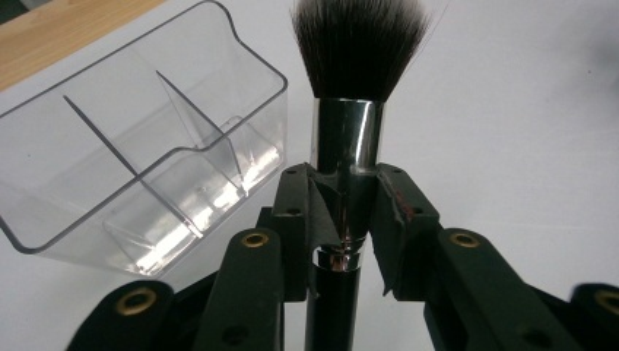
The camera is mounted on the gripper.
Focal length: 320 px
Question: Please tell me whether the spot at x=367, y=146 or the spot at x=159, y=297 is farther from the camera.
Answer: the spot at x=367, y=146

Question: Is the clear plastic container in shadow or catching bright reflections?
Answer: catching bright reflections

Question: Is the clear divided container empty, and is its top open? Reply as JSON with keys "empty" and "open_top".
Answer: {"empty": true, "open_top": true}

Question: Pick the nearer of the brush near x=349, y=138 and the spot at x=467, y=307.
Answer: the spot at x=467, y=307

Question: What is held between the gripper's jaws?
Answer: a brush

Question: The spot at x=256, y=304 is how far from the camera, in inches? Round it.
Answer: 2in

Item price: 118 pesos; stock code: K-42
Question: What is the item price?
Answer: 118 pesos

